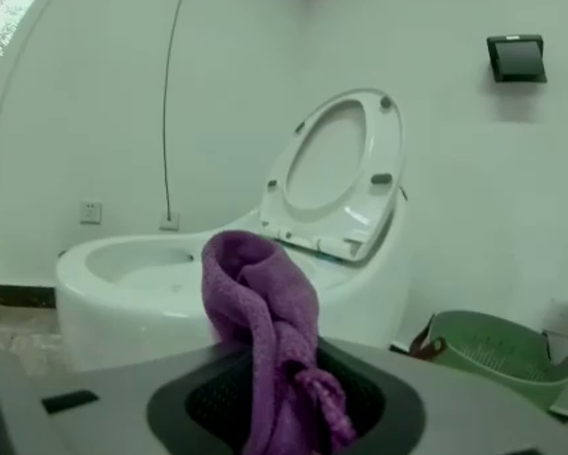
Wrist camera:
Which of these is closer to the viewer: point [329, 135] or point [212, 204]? Point [329, 135].
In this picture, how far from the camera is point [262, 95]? 40.0 in.
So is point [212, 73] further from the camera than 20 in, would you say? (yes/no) Yes.
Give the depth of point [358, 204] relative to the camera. 13.5 in.
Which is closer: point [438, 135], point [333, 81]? Point [438, 135].
